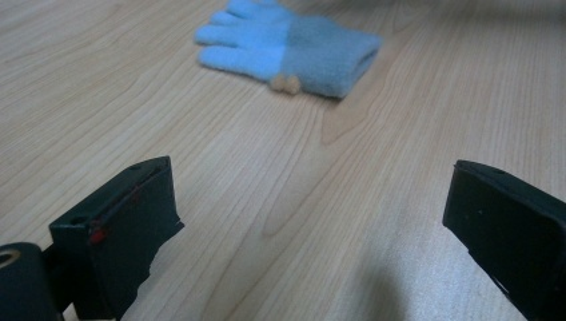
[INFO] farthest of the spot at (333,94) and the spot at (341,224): spot at (333,94)
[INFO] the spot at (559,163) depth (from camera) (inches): 5.6
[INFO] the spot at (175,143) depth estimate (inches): 6.0
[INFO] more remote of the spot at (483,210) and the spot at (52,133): spot at (52,133)
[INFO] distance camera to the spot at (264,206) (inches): 5.1
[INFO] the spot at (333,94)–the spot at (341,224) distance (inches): 3.0
